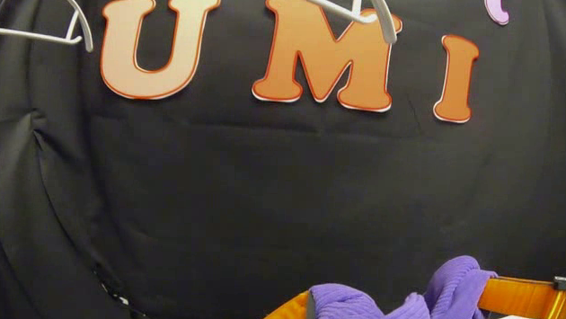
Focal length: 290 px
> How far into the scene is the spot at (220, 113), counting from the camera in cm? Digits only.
70.0
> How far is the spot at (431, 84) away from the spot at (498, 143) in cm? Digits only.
31.2
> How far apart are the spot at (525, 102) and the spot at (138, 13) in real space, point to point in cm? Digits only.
118.8
